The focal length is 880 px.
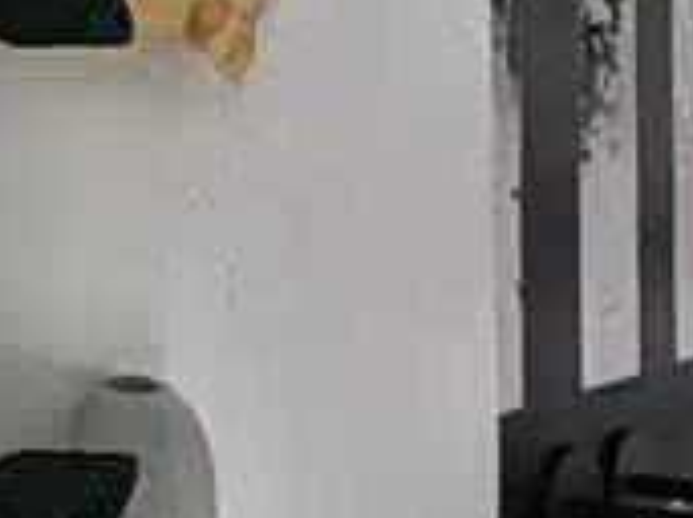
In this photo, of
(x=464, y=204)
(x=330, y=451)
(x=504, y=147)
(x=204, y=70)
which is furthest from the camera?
(x=504, y=147)

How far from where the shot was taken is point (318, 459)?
1.352 feet

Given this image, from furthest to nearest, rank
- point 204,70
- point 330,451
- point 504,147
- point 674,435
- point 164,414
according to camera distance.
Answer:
point 674,435
point 504,147
point 330,451
point 204,70
point 164,414

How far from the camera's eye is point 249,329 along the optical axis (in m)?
0.380

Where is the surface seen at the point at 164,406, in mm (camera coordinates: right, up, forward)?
(-53, -44, 270)

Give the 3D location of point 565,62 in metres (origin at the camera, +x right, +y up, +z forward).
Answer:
(0.577, 0.516, 2.256)

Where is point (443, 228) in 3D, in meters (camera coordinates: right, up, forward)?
(0.056, 0.017, 0.493)

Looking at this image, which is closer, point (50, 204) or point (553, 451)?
point (50, 204)

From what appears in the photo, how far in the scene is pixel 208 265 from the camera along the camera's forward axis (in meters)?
0.364

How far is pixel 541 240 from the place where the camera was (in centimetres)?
214.2

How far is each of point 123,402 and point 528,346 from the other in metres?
1.890

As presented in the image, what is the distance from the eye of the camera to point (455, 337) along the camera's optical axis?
50.1cm

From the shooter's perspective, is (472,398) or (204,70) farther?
(472,398)

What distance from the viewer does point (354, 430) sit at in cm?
43.1

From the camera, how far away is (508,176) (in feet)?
6.653

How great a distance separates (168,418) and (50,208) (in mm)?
90

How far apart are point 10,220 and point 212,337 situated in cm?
9.6

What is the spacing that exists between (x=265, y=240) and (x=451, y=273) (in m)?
0.145

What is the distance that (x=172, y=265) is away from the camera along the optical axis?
1.147 feet

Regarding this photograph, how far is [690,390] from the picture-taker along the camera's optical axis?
9.783ft

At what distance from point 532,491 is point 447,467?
171.5cm

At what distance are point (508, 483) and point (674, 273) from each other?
121.5 centimetres

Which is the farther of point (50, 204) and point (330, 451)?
point (330, 451)
